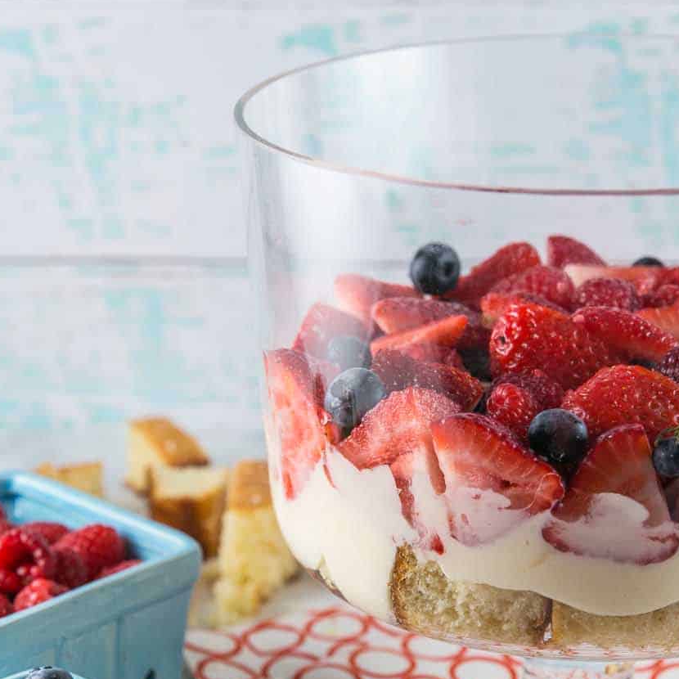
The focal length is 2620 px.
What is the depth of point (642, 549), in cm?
71.5
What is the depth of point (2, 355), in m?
1.19
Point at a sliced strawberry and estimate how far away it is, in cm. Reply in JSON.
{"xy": [635, 401], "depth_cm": 70.9}
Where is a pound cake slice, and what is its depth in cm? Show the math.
Pixel: (250, 546)
Opposite edges: (246, 616), (254, 458)
Span in the image = sqrt((254 - 246)^2 + (616 - 458)^2) = 158 px
Physical span ≈ 5.7 cm
Depth = focal length * physical span / span in the image = 2620 * 5.7 / 158 = 94.5 cm
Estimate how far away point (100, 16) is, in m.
1.10
